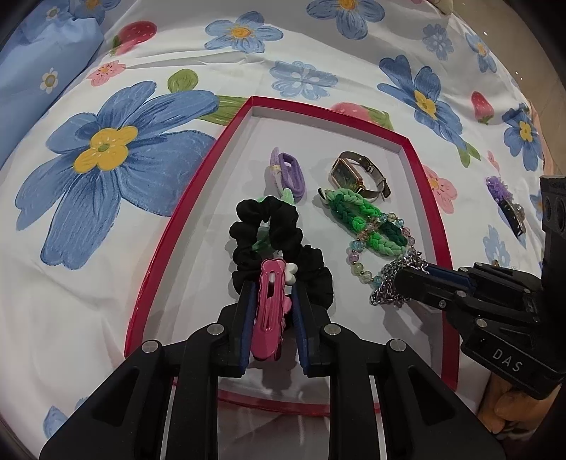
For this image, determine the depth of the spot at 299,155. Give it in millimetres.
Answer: 215
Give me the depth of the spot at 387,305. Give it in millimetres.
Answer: 141
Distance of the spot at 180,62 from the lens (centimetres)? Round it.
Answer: 26
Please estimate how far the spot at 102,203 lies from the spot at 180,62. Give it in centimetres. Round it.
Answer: 28
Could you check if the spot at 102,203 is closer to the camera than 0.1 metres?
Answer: no
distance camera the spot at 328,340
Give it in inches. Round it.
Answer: 3
